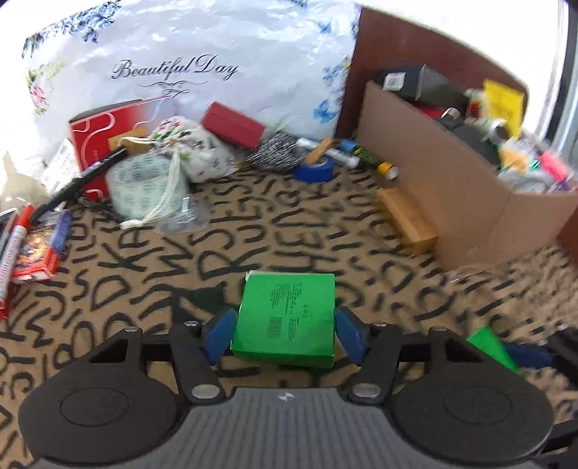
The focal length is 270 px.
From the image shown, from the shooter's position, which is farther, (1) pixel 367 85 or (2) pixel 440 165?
(1) pixel 367 85

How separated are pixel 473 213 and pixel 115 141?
0.38m

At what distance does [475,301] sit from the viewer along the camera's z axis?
0.21 m

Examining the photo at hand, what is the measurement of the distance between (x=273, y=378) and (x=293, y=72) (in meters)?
0.35

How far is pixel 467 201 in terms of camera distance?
0.21 m

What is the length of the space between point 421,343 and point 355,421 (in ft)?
0.16

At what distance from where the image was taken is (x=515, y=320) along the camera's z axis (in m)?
0.19

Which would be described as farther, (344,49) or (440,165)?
(344,49)

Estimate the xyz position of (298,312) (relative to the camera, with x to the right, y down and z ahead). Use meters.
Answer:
(0.005, 0.044, 0.150)

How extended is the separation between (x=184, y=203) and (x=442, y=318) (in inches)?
10.37

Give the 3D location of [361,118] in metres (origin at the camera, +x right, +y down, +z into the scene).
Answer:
(0.107, -0.172, 0.368)

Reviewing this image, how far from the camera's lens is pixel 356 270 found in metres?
0.23

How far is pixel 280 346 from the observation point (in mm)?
134

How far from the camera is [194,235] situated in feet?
0.79

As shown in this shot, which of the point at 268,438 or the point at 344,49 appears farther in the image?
the point at 344,49

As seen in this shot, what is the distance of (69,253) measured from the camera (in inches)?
8.10

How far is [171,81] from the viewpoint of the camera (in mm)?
296

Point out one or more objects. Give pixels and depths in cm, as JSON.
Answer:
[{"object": "flat green box", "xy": [286, 316], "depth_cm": 14.9}]
